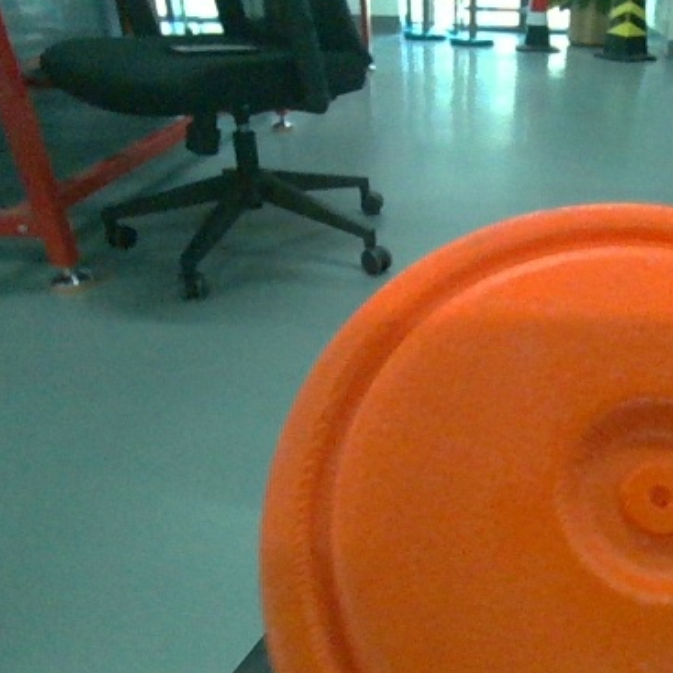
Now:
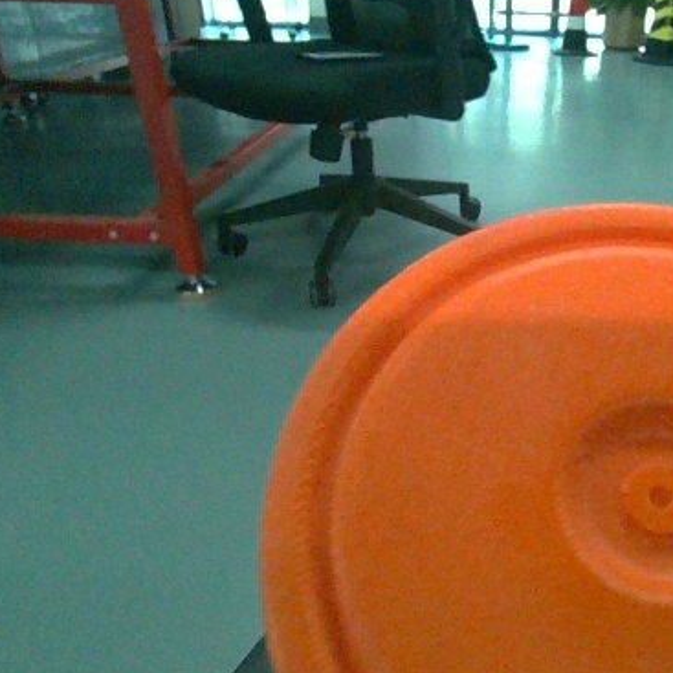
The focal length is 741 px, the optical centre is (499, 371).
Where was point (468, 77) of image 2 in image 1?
[336, 70]
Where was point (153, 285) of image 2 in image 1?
[27, 276]
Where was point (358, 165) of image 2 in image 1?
[242, 159]
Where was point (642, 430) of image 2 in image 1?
moved
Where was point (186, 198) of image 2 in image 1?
[53, 191]
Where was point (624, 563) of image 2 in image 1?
moved
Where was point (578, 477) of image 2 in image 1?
moved
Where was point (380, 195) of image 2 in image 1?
[265, 188]
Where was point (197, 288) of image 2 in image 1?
[72, 280]
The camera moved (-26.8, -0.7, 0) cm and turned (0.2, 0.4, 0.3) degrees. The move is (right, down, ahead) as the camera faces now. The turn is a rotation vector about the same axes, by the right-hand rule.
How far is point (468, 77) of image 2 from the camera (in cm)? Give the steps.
In image 1: (336, 70)
Lens distortion: small
With the camera's turn undone = (336, 70) rotated by (-0.2, -0.4, -0.3) degrees = (329, 73)
Shift in x = 329 - 468 = -139 px
Pixels from centre = 329 - 499 = -170 px
Depth = (focal length * move right - pixels from centre * move ahead) / shift = (741 * (-26.8) - (-170) * 0) / (-139) = (-19858.8 - 0) / (-139) = -19858.8 / (-139) = 142.9 cm
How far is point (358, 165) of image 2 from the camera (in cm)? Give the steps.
In image 1: (242, 159)
Lens distortion: small
With the camera's turn undone = (242, 159) rotated by (-0.2, -0.4, -0.3) degrees = (235, 163)
Shift in x = 235 - 358 = -123 px
Pixels from centre = 235 - 499 = -264 px
Depth = (focal length * move right - pixels from centre * move ahead) / shift = (741 * (-26.8) - (-264) * 0) / (-123) = (-19858.8 - 0) / (-123) = -19858.8 / (-123) = 161.5 cm
